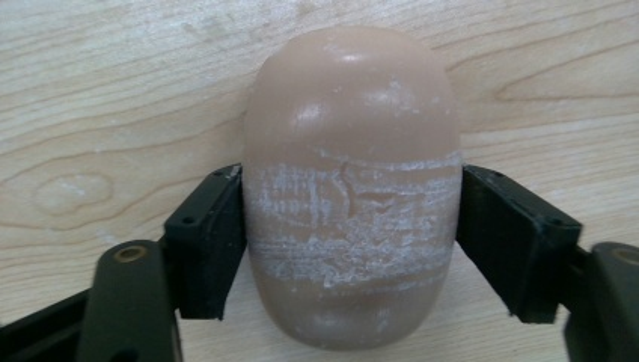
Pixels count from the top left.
the beige oval soap bar at pixel (350, 187) camera depth = 7.5 cm
which farther the spot at (490, 297) vs the spot at (293, 142) = The spot at (490, 297)
the spot at (166, 53) depth = 9.1 cm
far object the spot at (486, 341) vs the spot at (382, 64) = The spot at (486, 341)
point-to-point distance the spot at (490, 297)–the spot at (486, 341) = 1.9 cm
